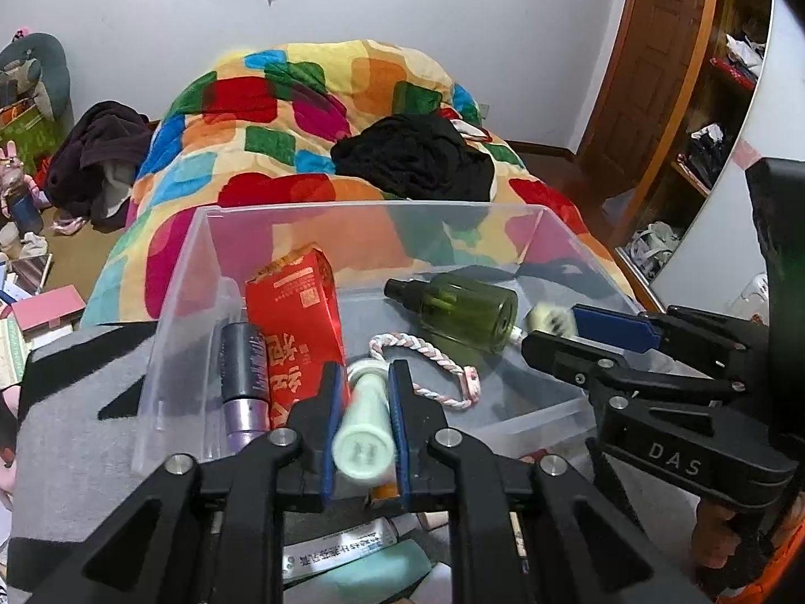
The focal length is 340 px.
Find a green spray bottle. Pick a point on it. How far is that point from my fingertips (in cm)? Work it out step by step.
Where the fingertips would meet: at (368, 374), depth ≈ 13.1 cm
Green spray bottle: at (468, 311), depth ≈ 20.1 cm
Ahead = object depth - fingertip depth = 20.1 - 13.1 = 7.0 cm
Right of the fingertips ≈ 6.0 cm
Down from the fingertips ≈ -1.9 cm
Total distance = √(ahead² + right² + down²) = √(7.0² + 6.0² + (-1.9)²) = 9.4 cm
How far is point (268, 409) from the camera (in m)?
0.16
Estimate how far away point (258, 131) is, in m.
0.57
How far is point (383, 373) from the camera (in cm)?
13.7
